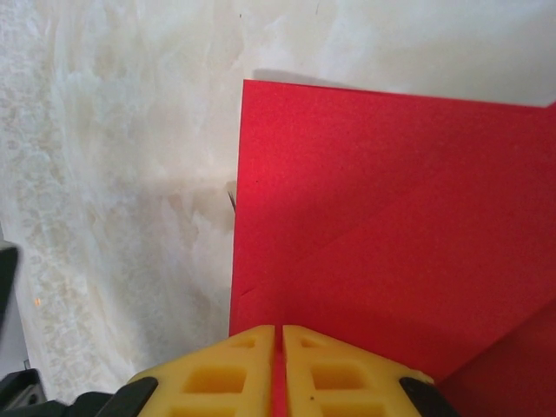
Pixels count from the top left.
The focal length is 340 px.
> Range to pixel (x=193, y=328)? Reply in plain English.
Maybe 13 centimetres.
> Range to pixel (x=416, y=197)? Reply in plain English.
Maybe 6 centimetres.
> Range to pixel (x=79, y=341)? Reply in plain English.
Maybe 26 centimetres.
> Range to pixel (x=347, y=313)? Reply in plain English.
Maybe 8 centimetres.
> Range to pixel (x=44, y=95)? Reply in plain English.
Maybe 21 centimetres.
> Range to pixel (x=166, y=19)? Reply in plain English.
Maybe 11 centimetres.
